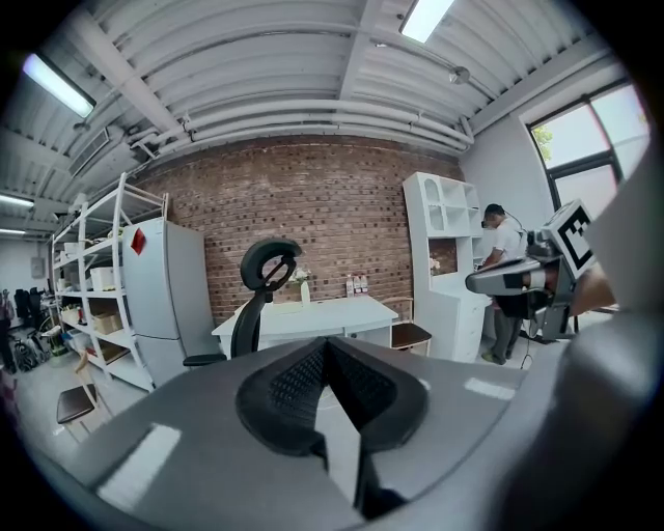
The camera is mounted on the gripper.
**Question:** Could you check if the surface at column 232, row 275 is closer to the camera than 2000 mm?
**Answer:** Yes.

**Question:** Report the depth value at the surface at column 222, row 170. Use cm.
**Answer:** 136.5

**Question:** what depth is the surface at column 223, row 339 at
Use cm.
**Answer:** 86.6

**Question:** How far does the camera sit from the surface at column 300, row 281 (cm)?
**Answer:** 138.7

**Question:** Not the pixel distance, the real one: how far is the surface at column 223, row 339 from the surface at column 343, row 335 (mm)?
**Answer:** 806

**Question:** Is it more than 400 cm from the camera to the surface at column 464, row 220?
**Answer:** No.

